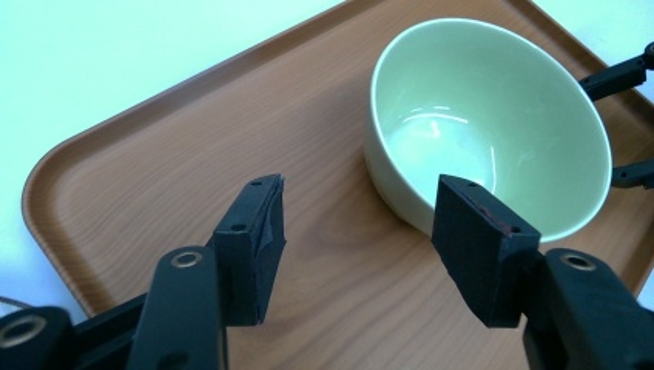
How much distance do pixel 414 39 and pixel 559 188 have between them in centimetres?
11.0

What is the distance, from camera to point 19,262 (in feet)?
0.497

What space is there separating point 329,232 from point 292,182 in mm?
35

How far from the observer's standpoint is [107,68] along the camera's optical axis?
198mm

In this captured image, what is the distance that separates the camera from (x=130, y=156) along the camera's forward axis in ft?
0.587

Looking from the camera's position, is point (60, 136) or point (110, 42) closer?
point (60, 136)

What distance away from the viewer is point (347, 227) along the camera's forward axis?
0.189m

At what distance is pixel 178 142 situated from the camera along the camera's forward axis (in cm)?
18.8

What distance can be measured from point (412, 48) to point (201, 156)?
13.1cm

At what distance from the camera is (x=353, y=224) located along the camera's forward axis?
19.0 cm

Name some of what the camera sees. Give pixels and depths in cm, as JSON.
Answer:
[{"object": "bowl", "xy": [494, 116], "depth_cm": 21.1}]

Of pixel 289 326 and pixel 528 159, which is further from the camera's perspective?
pixel 528 159

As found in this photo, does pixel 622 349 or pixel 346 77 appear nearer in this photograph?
pixel 622 349

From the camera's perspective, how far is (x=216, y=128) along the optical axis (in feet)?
0.643

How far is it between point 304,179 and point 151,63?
12.0cm

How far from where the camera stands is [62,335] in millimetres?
54

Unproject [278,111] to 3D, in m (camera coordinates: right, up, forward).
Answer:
(-0.030, 0.046, 0.209)

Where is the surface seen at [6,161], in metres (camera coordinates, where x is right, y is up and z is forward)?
(-0.161, 0.012, 0.168)
